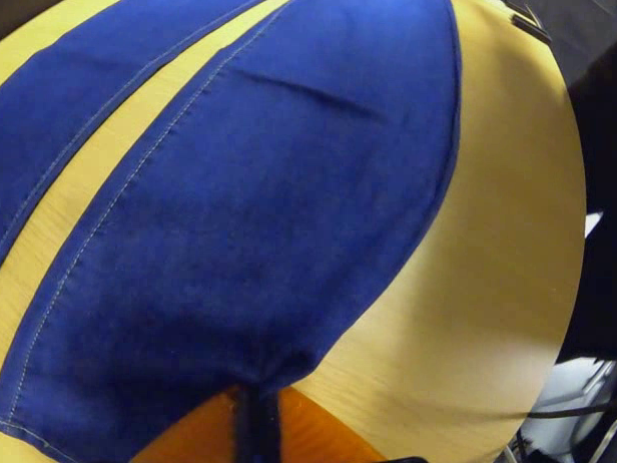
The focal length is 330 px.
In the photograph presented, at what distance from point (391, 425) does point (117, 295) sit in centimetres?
16.7

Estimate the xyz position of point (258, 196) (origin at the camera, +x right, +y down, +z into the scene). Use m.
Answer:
(-0.027, -0.022, 0.175)

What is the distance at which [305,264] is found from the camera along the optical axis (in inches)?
6.42

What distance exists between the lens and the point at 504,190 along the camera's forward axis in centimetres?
20.4

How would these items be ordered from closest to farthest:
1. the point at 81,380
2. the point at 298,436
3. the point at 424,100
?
the point at 298,436, the point at 81,380, the point at 424,100

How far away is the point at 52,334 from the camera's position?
0.413 feet

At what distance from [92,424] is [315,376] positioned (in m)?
0.121

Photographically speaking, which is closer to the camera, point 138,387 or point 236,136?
point 138,387

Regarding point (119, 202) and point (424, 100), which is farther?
point (424, 100)

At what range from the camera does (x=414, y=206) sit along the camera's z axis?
184 millimetres

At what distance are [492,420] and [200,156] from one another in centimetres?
26.4

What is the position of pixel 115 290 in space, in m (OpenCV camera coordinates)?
(-0.100, 0.035, 0.143)

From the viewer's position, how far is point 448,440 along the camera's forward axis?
13.9cm

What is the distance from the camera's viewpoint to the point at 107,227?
0.155 meters

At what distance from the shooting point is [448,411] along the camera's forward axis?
0.145 metres

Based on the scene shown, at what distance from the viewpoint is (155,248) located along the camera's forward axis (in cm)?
15.5

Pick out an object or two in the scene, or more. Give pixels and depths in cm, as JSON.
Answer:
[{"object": "yellow desk", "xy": [480, 278], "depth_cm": 17.6}, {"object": "jeans", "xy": [239, 209], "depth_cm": 17.1}]

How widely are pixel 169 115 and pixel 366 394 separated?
0.739ft
